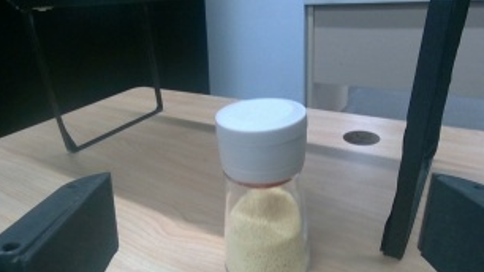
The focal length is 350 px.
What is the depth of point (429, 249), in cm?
9.1
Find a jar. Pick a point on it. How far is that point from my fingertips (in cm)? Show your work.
Where the fingertips would meet: pixel (263, 184), depth ~ 11.2 cm
Jar: pixel (261, 124), depth ~ 22.8 cm
Forward = object depth - fingertip depth = 22.8 - 11.2 = 11.6 cm
Right of the fingertips ~ 0.8 cm
Down from the fingertips ~ -3.3 cm
Total distance = sqrt(forward**2 + right**2 + down**2) = sqrt(11.6**2 + 0.8**2 + (-3.3)**2) = 12.1 cm
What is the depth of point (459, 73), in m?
1.297
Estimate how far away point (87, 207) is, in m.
0.080
